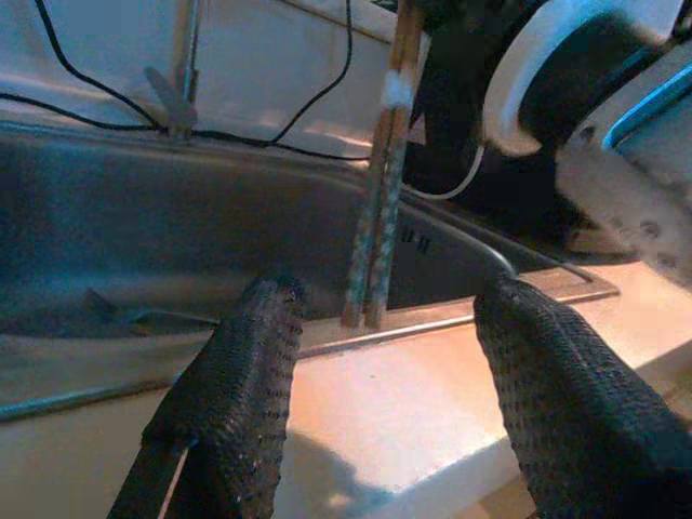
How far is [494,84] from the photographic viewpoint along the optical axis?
0.422 feet

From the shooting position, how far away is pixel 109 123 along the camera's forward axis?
0.501 meters

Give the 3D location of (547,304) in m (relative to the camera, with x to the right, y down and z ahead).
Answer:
(0.036, 0.007, 0.080)

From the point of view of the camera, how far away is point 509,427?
3.29 inches

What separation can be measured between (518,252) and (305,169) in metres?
0.302

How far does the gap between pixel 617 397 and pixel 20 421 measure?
0.150 m

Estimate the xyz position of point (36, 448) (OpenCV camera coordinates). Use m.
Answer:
(-0.087, 0.050, 0.119)

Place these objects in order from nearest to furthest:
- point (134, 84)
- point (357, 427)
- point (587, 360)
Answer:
1. point (587, 360)
2. point (357, 427)
3. point (134, 84)

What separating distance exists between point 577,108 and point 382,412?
12.2 centimetres

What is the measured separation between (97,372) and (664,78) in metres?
0.190

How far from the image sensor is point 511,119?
135mm

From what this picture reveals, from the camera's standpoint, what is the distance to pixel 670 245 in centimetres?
11.9

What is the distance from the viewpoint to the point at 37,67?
45.3 cm

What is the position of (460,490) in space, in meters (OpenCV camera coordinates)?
(0.041, 0.084, 0.163)

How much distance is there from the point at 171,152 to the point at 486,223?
37.5 cm

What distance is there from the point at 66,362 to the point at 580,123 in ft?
0.590

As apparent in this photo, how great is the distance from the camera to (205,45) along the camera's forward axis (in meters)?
0.537

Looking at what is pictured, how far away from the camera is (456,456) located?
153mm

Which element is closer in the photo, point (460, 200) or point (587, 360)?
point (587, 360)

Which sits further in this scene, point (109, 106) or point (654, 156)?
point (109, 106)

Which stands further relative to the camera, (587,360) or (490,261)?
(490,261)

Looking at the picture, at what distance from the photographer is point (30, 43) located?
0.441 m

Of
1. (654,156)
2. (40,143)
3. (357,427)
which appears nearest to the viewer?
(654,156)
